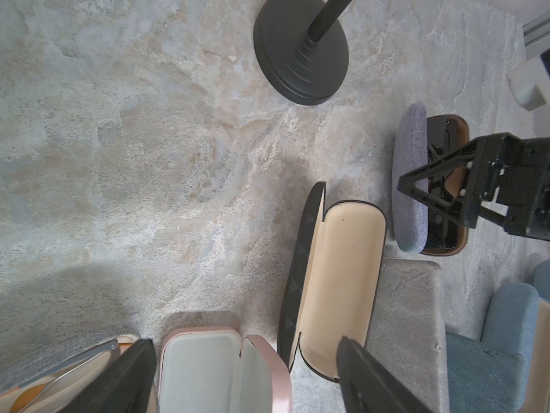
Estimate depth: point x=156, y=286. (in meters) 0.179
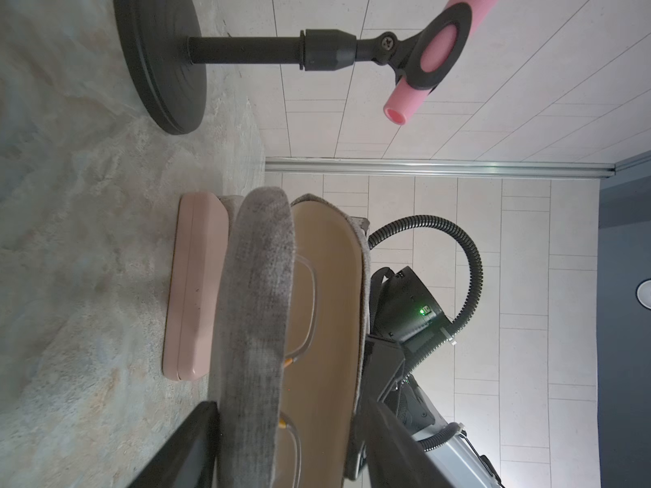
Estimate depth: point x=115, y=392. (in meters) 0.150
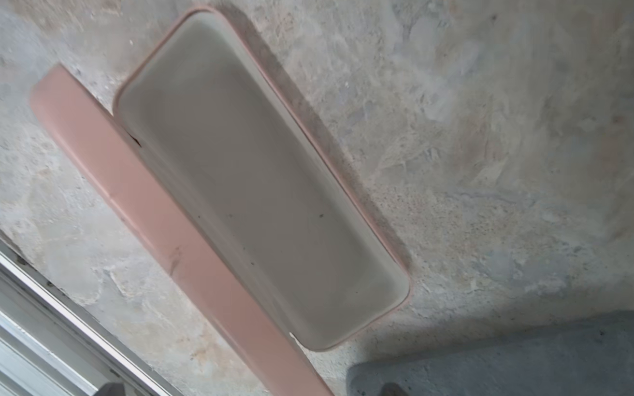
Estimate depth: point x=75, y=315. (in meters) 0.178
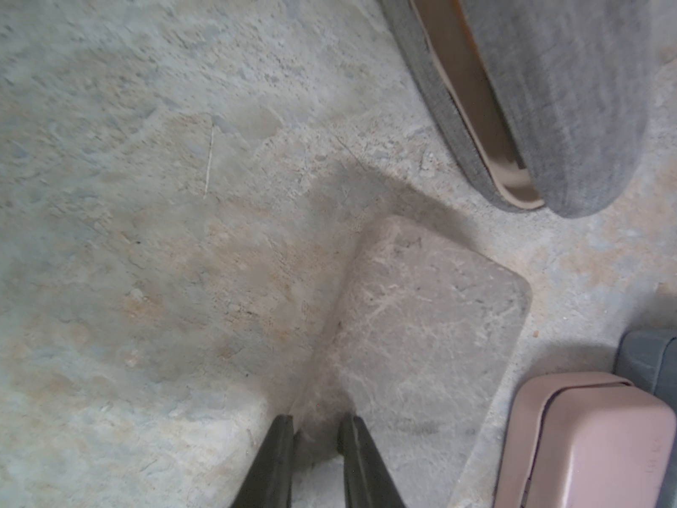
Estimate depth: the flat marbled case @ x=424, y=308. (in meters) 0.095
